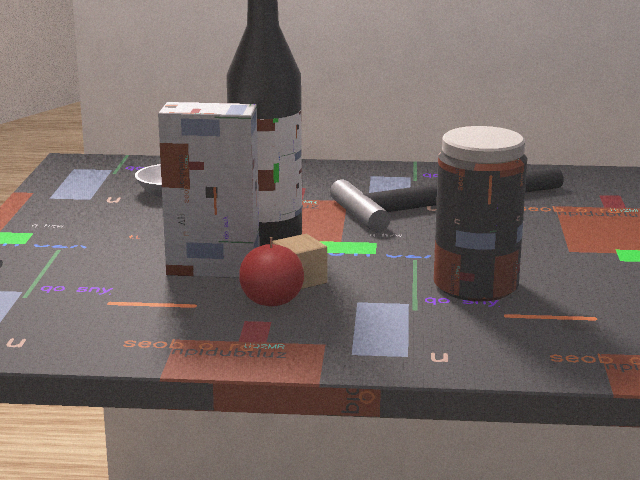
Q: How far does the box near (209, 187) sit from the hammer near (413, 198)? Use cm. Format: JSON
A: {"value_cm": 29.6}
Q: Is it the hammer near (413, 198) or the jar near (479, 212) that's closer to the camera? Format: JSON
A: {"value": "jar"}
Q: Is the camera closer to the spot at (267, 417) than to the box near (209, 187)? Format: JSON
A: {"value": false}
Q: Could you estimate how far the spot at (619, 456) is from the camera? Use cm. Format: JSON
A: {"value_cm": 194.1}
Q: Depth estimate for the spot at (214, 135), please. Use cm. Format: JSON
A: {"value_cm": 116.2}
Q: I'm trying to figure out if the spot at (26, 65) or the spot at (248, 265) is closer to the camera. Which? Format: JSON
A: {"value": "spot at (248, 265)"}
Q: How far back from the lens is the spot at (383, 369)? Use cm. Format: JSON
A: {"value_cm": 103.5}
